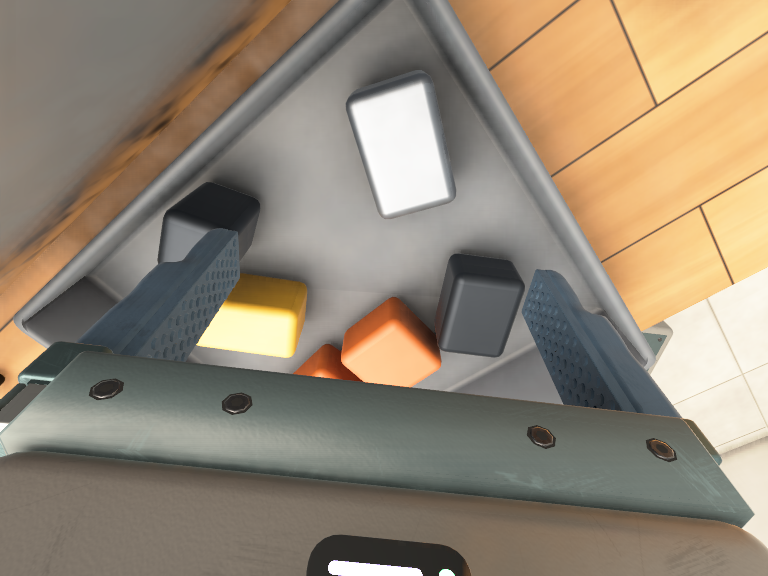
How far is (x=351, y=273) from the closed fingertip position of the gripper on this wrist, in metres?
0.23

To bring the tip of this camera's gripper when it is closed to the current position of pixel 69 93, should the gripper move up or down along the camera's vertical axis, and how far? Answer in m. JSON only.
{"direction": "up", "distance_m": 0.069}

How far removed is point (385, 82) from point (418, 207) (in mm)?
86

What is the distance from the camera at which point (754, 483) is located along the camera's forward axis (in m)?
1.47

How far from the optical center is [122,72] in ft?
0.61

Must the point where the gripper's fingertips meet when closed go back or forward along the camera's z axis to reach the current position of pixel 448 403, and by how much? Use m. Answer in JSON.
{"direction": "back", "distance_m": 0.088}

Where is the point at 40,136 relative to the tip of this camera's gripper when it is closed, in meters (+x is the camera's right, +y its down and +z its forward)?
(-0.144, -0.057, 0.014)

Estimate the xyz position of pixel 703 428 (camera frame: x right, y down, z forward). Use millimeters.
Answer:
(1142, 502, 1532)

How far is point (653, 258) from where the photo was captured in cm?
39.3

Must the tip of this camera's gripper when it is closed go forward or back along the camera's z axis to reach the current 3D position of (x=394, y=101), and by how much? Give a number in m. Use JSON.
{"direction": "forward", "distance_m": 0.113}

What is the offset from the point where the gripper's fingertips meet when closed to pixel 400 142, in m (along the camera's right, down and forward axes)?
(0.010, -0.092, 0.125)

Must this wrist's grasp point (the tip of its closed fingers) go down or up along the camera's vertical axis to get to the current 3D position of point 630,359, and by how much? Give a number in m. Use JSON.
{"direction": "down", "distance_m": 0.025}

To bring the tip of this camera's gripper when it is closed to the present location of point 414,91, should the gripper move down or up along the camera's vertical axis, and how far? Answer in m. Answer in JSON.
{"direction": "up", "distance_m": 0.120}

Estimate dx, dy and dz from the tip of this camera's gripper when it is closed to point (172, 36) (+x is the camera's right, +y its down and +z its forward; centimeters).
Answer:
(-9.6, -10.8, 2.9)

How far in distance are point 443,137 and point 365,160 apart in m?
0.06

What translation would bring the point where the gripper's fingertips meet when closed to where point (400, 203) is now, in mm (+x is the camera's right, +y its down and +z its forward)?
(11, -55, 146)

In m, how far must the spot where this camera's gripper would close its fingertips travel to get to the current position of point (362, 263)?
0.23

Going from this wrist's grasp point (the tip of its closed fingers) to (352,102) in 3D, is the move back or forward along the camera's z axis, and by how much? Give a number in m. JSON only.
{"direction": "forward", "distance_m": 0.115}

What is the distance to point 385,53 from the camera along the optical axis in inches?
12.09

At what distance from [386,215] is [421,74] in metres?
0.10
